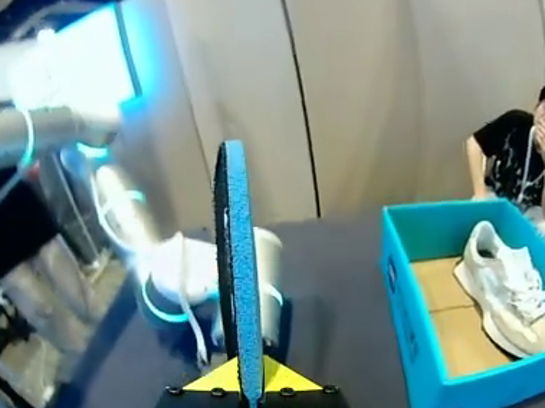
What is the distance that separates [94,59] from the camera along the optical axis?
1506mm

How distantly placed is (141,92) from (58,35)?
30.28 inches

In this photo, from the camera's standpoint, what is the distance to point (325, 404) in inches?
2.90

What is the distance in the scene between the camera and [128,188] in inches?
21.01

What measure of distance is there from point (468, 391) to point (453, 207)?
381 mm

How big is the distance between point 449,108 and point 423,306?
4.989ft

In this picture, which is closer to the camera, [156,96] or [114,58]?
[114,58]

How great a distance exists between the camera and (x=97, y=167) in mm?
539

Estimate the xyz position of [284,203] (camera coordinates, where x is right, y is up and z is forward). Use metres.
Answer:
(0.068, 0.005, 1.792)

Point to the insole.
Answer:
(235, 255)

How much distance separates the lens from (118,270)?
216.8 centimetres

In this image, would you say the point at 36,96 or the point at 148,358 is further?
the point at 36,96

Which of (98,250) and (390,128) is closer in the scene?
(390,128)

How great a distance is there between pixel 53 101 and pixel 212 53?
113.2 centimetres

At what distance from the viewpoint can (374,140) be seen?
156.1 cm

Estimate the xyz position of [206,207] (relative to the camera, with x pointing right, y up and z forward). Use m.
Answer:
(-0.484, -0.022, 2.195)

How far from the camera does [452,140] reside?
4.945 ft

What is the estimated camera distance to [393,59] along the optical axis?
1.384 metres
